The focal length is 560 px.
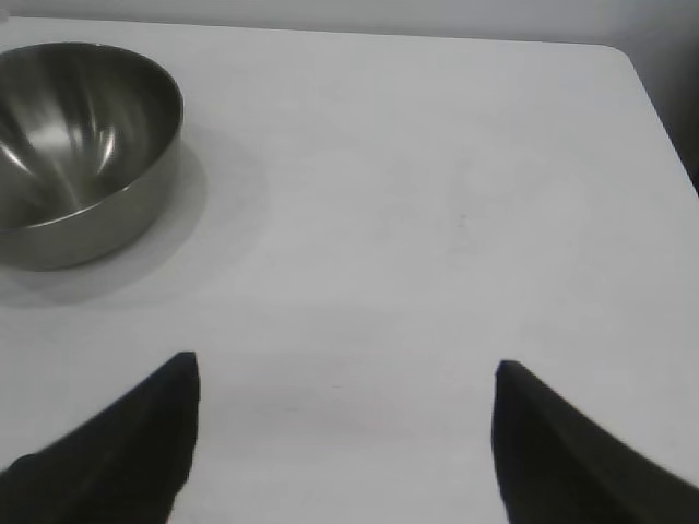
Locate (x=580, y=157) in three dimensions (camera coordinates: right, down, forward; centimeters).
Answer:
(20.8, -8.5, 51.6)

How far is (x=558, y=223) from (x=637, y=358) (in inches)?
5.04

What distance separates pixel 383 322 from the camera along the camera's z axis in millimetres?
399

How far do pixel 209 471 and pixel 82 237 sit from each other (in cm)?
17.5

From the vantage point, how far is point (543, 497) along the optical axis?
0.320 feet

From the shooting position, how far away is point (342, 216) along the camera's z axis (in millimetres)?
469

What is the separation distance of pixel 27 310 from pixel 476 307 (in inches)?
12.77

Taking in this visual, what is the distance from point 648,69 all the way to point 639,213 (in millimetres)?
330

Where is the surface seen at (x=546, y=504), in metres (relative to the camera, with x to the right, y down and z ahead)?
(0.033, 0.044, 0.096)

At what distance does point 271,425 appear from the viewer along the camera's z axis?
1.146 ft

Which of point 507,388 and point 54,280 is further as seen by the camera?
point 54,280

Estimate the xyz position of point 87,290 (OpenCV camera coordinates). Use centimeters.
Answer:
(-19.7, 3.1, 42.0)

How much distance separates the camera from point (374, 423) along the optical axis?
35.0cm

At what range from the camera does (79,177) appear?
489 mm

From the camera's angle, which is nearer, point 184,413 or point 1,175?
point 184,413

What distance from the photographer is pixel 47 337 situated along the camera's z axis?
393 millimetres

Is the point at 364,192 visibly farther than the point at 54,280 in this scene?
Yes

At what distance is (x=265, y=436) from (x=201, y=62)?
0.45 m

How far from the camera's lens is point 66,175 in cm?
48.8

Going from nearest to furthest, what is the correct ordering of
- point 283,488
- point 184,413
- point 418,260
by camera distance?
1. point 184,413
2. point 283,488
3. point 418,260

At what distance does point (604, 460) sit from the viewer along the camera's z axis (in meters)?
0.08

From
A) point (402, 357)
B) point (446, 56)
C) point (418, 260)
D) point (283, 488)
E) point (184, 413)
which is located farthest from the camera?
point (446, 56)

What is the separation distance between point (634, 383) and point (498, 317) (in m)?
0.09
